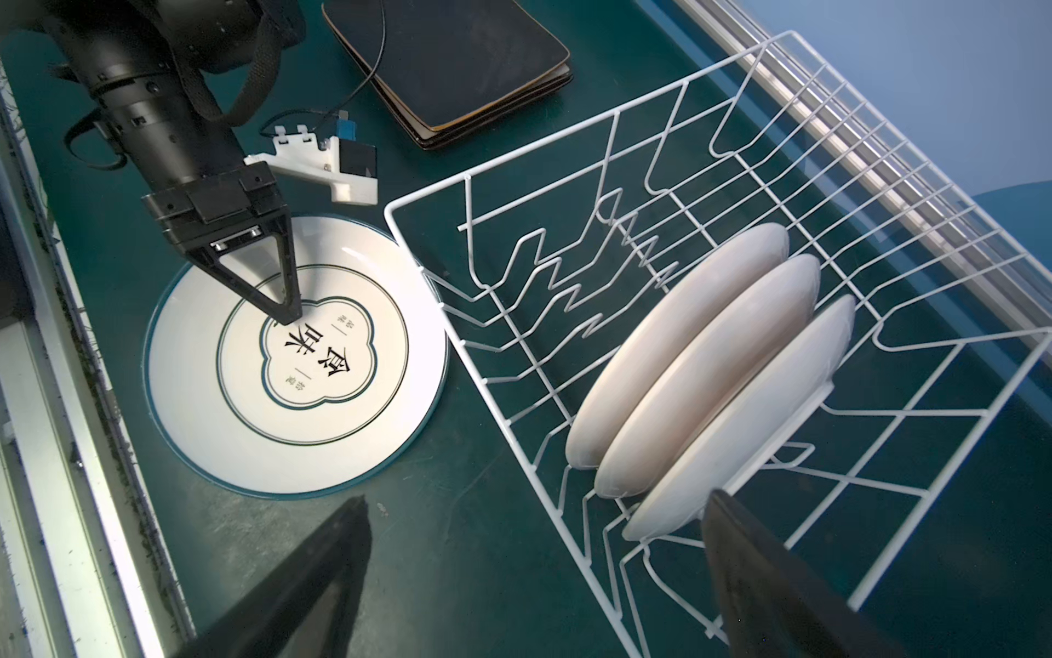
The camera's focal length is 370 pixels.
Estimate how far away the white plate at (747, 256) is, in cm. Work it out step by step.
Real span ≈ 16.7 cm
Opposite edges: (566, 452), (774, 223)
Span in pixels = √((774 − 566)² + (452 − 223)²) = 309 px
Depth = focal length × real span ÷ span in pixels = 370 × 16.7 ÷ 309 = 20.0 cm
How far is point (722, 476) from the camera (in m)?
0.188
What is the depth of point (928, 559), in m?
0.329
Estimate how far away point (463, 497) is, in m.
0.293
